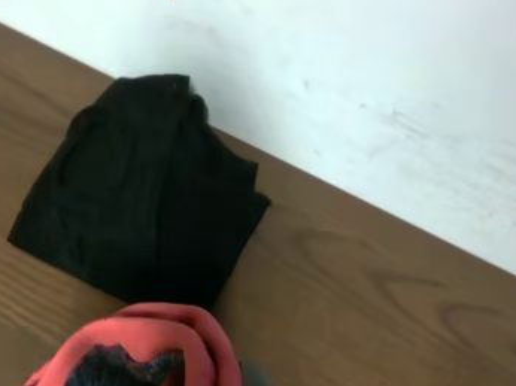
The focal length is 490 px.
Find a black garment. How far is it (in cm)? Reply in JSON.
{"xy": [142, 209], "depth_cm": 50.0}
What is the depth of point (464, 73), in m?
0.464
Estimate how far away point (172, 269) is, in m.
0.512
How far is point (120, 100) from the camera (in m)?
0.566
